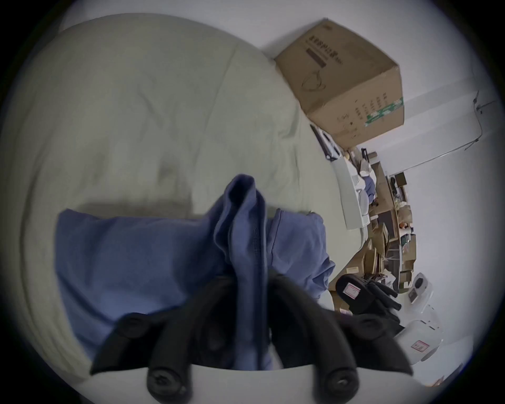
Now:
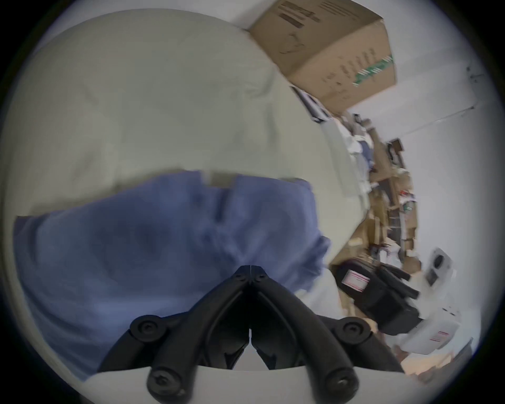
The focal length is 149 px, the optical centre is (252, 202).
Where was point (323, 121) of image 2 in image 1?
[335, 159]
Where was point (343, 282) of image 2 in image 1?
[343, 291]
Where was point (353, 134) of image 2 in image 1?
[359, 170]
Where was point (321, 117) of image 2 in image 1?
[333, 155]
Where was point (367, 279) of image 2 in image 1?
[359, 290]
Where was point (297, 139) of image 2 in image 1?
[313, 177]
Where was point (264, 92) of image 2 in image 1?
[291, 133]
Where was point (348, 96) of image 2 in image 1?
[358, 134]
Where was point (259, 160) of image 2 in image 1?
[286, 196]
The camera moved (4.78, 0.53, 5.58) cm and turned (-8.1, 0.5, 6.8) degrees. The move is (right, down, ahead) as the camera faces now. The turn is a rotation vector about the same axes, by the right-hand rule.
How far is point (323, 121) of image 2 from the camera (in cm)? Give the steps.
In image 1: (335, 159)
Lens distortion: too large to triangulate
Depth: about 45.2 cm
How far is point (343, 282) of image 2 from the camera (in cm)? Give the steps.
In image 1: (343, 291)
Lens distortion: too large to triangulate
Depth: about 12.0 cm
